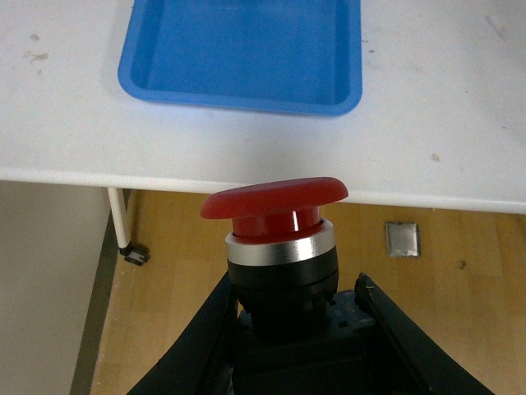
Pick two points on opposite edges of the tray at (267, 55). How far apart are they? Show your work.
Physical size: about 27.0 cm
Edges: (121, 57), (361, 57)
Apparent size = 361 - 121 = 240 px
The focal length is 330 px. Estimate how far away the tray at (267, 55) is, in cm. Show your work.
Distance from the camera = focal length * physical size / apparent size = 330 * 27.0 / 240 = 37.1 cm
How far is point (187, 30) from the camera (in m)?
0.409
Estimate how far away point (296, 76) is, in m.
0.396
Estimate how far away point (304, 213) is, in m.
0.077
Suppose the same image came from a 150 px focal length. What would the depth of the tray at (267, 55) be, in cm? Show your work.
Distance from the camera = focal length * physical size / apparent size = 150 * 27.0 / 240 = 16.9 cm
